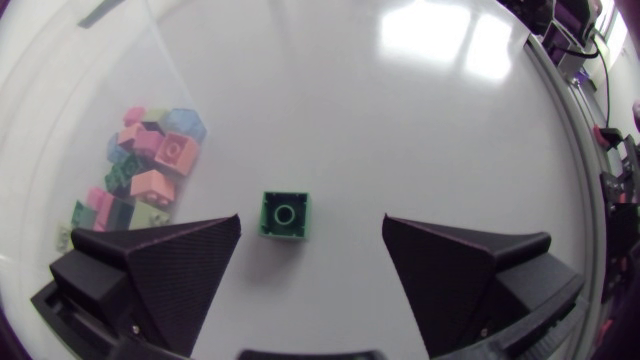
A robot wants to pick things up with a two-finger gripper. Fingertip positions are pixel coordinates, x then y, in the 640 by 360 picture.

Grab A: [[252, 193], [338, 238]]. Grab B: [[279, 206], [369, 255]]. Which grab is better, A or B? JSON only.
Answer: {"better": "A", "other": "finger_hits_object"}

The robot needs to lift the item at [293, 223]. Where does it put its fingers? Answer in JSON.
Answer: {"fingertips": [[254, 217], [327, 222]]}

